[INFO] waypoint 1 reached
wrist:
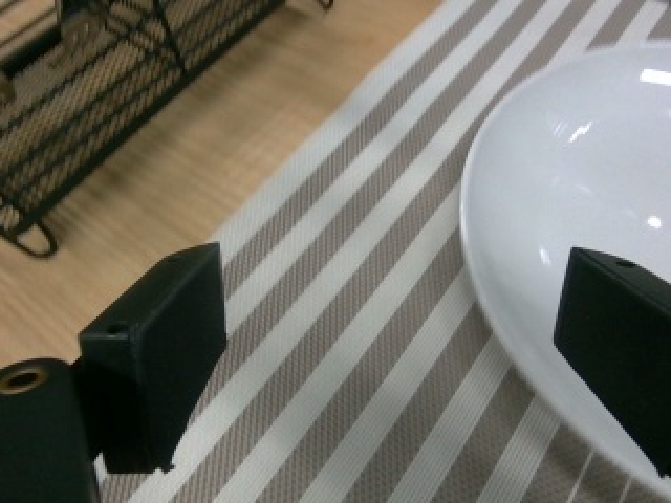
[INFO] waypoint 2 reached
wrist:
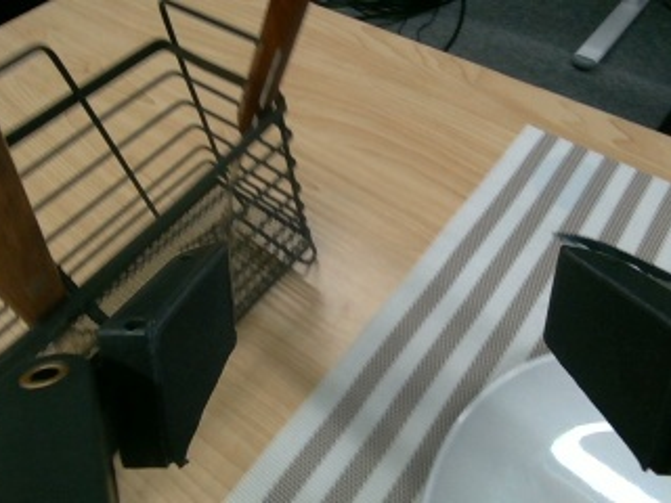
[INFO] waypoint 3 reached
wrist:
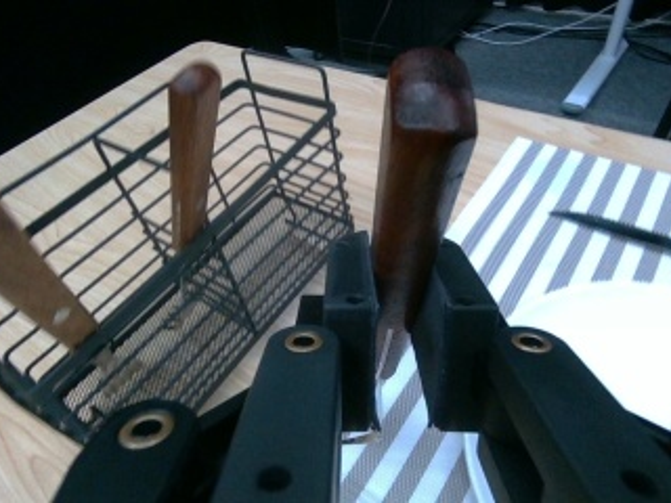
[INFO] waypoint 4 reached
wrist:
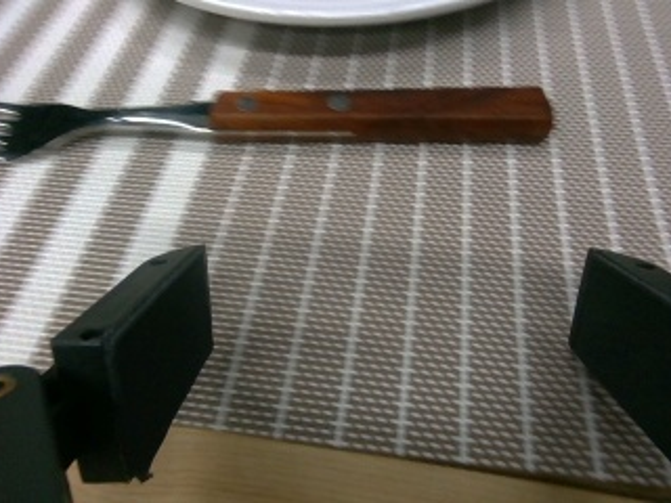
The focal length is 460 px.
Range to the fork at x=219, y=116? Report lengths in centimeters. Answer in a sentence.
I'd estimate 13.4 cm.
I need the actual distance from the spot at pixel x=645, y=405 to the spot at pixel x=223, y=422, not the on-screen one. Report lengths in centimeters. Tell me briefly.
roughly 7.9 cm
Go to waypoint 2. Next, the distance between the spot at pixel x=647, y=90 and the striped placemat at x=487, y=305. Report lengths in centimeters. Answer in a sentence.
I'd say 134.2 cm.
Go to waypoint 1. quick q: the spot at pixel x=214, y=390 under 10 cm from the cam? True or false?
False
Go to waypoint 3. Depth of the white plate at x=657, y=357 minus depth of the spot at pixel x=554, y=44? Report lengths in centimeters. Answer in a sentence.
That's about -146.3 cm.
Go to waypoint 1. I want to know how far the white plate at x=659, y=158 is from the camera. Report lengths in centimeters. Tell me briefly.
19.6 cm, roughly.
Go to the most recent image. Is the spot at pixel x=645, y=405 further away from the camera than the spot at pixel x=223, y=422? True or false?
False
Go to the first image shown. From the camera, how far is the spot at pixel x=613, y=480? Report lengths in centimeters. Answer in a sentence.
The spot at pixel x=613, y=480 sits about 14.4 cm away.
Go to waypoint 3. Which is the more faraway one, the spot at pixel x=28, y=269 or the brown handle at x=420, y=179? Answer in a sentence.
I'd go with the spot at pixel x=28, y=269.
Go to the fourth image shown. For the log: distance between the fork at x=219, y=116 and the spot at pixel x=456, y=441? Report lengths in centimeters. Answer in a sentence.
It's about 10.7 cm.
